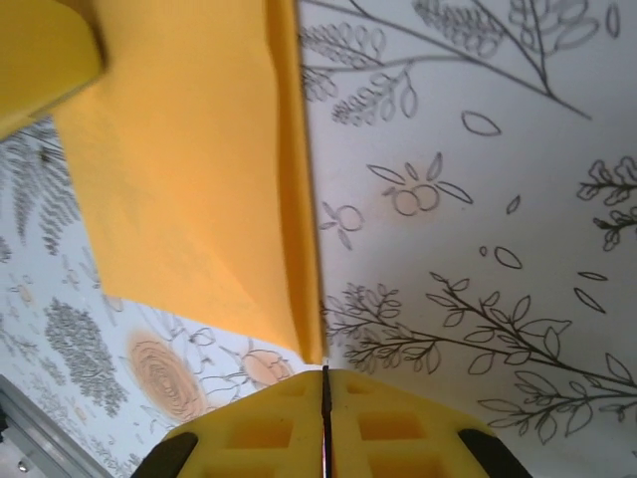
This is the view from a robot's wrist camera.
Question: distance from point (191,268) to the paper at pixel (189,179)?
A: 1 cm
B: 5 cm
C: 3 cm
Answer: C

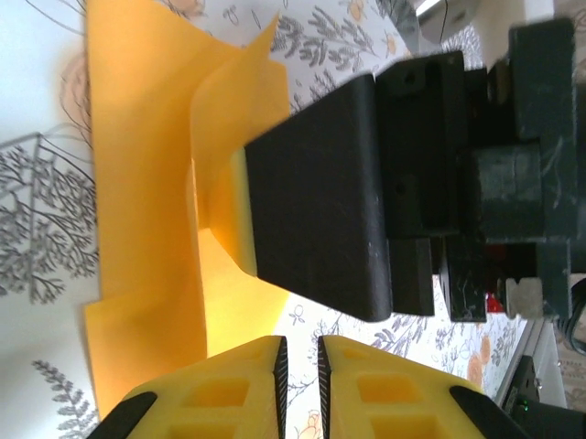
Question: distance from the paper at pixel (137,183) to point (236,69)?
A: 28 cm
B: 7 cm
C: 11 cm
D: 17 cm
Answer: B

